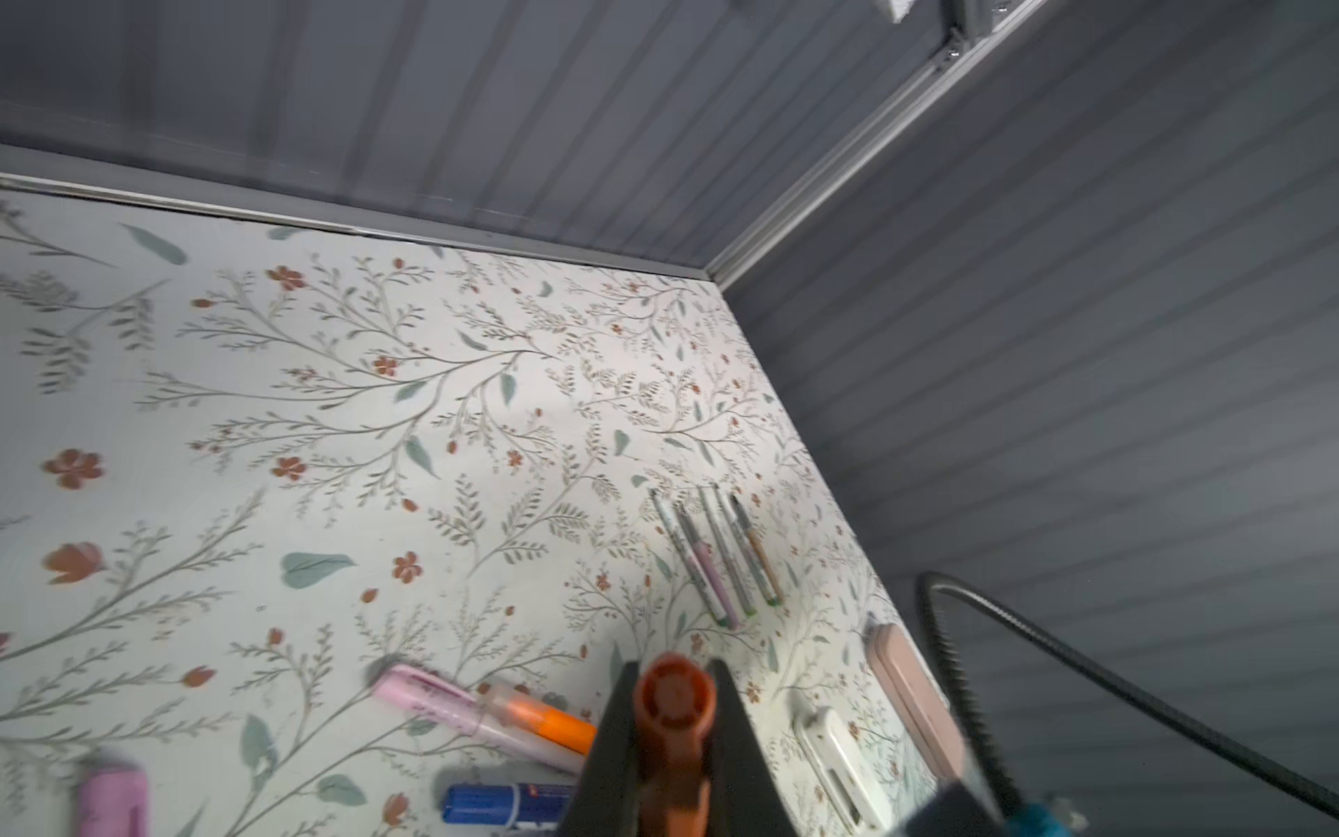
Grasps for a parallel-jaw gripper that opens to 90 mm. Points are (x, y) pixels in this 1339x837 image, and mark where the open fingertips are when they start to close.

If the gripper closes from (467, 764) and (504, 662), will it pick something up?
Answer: Yes

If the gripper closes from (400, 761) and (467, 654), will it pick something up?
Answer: Yes

